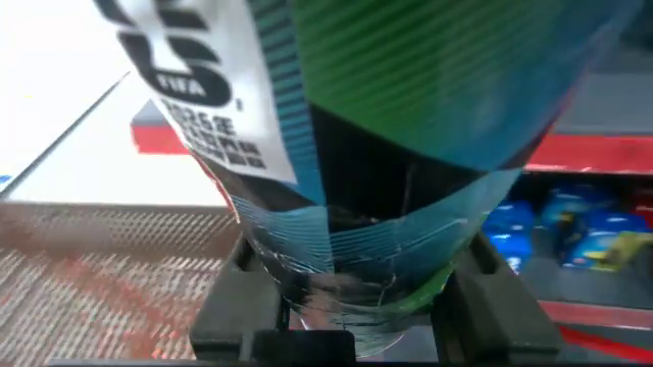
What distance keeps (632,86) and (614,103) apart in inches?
2.07

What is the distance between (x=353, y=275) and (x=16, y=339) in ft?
1.431

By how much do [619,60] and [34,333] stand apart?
78.3 cm

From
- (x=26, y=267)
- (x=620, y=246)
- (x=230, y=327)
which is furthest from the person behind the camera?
(x=620, y=246)

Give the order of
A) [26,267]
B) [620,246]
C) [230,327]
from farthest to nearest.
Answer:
[620,246] → [26,267] → [230,327]

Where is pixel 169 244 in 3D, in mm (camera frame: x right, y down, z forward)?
(-186, 70, 387)

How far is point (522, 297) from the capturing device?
0.076 m

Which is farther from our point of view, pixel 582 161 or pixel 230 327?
pixel 582 161

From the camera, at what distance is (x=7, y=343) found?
0.327 meters

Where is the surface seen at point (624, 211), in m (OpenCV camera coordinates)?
(0.551, 0.053, 0.633)

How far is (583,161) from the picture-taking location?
383 mm

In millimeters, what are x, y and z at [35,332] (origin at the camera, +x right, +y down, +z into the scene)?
(-302, 152, 337)

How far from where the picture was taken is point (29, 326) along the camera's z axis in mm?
340

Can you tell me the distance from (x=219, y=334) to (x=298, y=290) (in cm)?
1.8

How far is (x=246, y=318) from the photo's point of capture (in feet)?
0.229

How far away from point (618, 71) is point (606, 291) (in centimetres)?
43.5

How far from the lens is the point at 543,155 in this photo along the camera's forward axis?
1.261 ft

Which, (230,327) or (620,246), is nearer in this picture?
(230,327)

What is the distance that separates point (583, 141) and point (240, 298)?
430 mm

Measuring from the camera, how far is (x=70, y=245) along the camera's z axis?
0.392m

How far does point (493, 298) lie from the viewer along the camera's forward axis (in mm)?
75

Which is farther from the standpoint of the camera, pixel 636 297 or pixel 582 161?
pixel 636 297

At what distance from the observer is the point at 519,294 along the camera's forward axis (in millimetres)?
76
